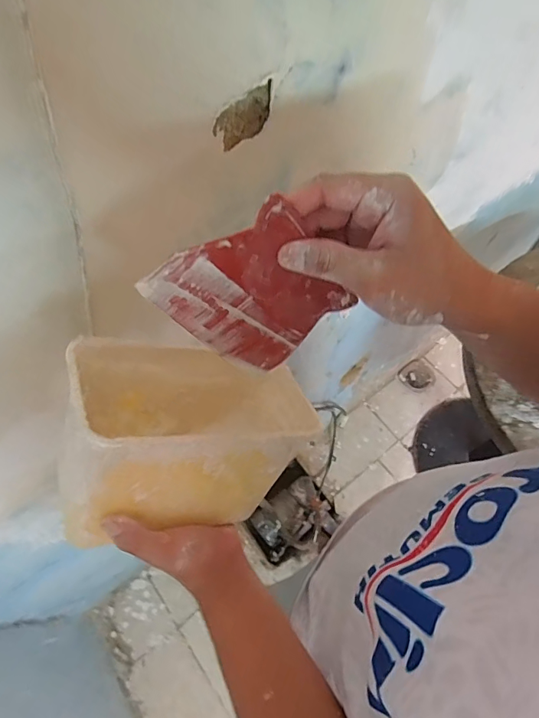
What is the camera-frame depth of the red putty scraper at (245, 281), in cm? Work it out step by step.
Opposite edges: (156, 305), (297, 210)
Actual size across the view ≈ 11.6 cm
Size in the image = sqrt((297 - 156)^2 + (305 - 210)^2) = 170 px
Focal length ≈ 440 px
Distance = focal length * actual size / size in the image = 440 * 11.6 / 170 = 30.0 cm
